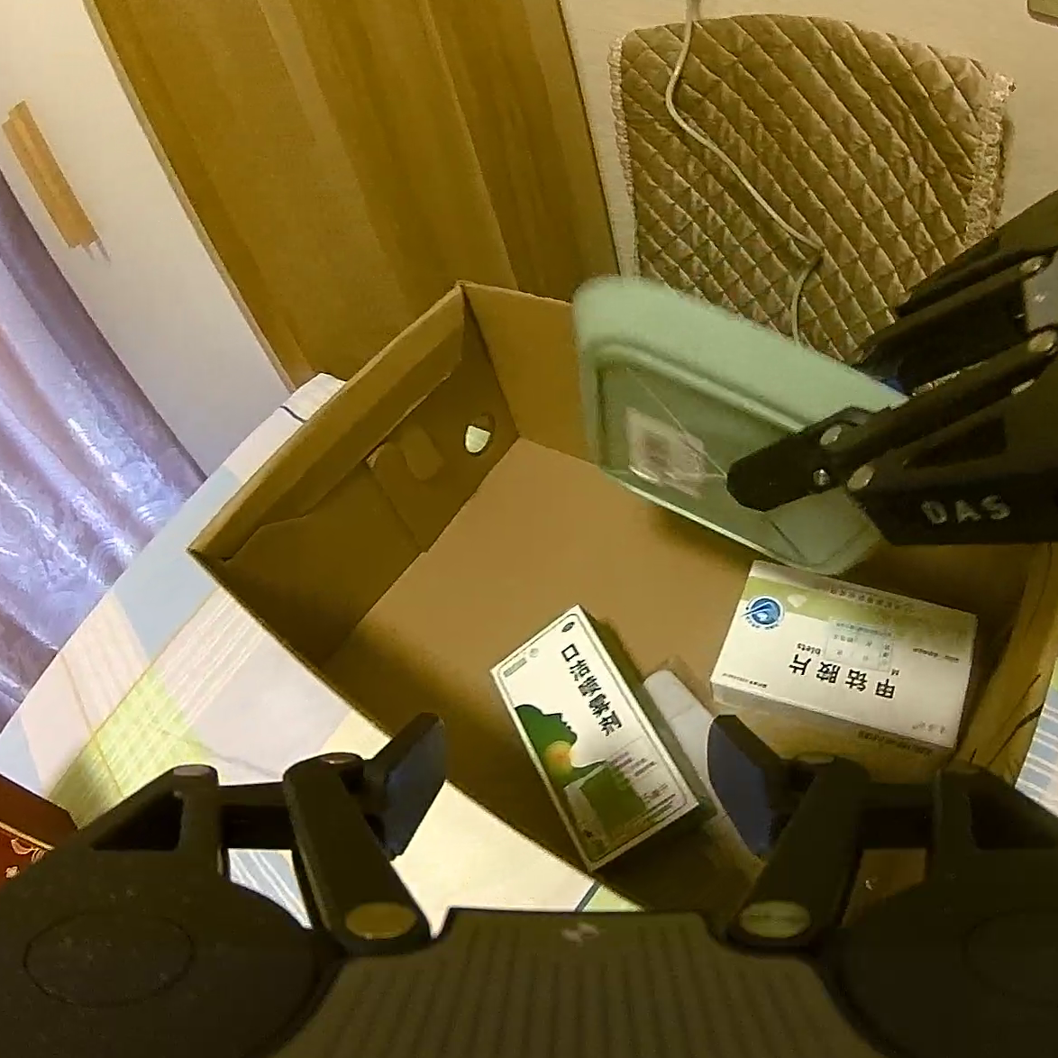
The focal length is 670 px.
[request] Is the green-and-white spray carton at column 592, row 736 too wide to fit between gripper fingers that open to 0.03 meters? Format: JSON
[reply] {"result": true}
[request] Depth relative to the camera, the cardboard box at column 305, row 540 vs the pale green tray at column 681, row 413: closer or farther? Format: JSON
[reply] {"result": "farther"}
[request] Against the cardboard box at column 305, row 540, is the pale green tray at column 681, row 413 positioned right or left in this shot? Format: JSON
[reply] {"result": "right"}
